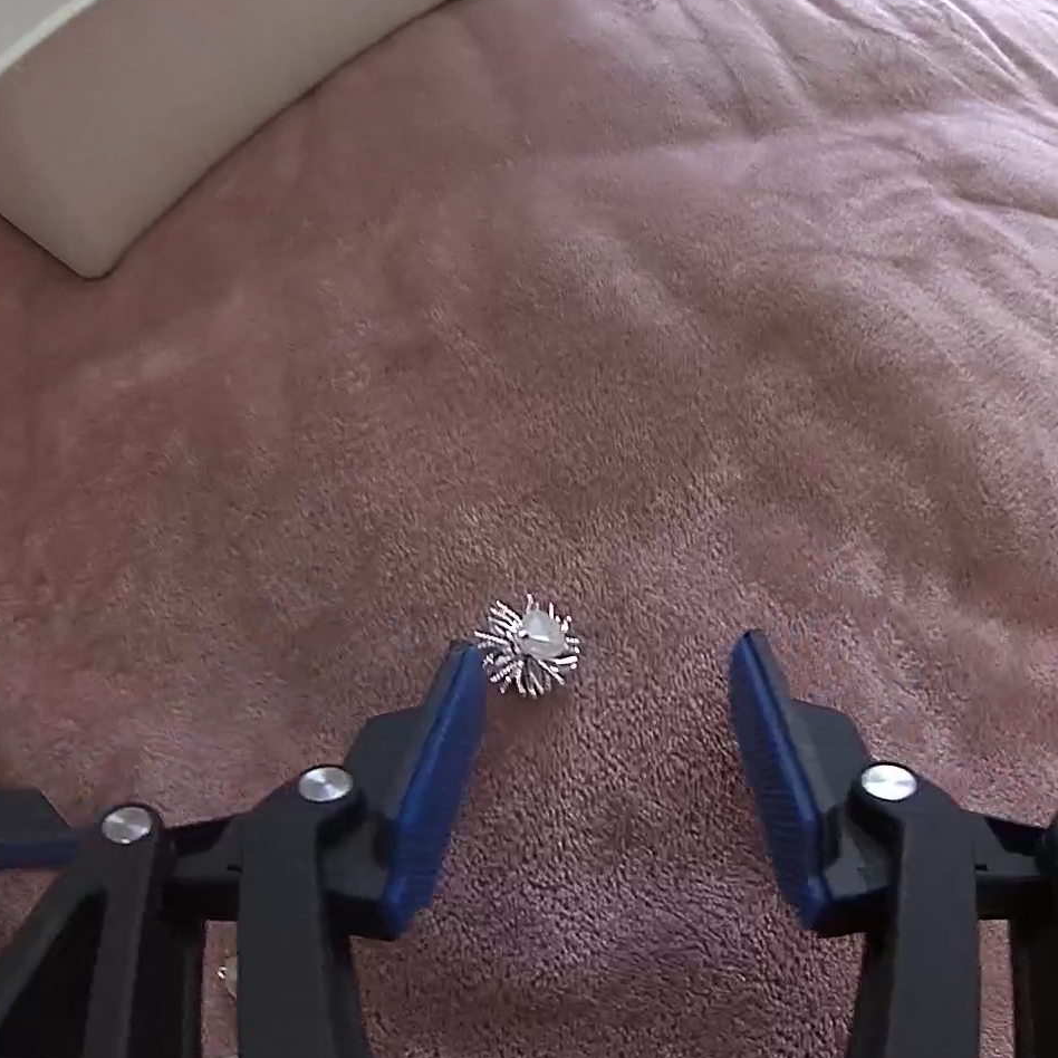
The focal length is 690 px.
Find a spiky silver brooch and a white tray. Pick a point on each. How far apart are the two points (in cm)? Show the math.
Spiky silver brooch: pixel (528, 652), depth ≈ 13.3 cm
White tray: pixel (131, 48), depth ≈ 14.0 cm
Gap across the image ≈ 21.1 cm
Depth gap = 14.0 - 13.3 = 0.7 cm
Total distance = √(gap across the image² + depth gap²) = √(21.1² + 0.7²) = 21.1 cm
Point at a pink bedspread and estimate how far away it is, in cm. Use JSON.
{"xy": [776, 265], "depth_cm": 18.4}
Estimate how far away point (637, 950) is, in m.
0.105
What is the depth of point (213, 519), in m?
0.143
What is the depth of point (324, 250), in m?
0.182
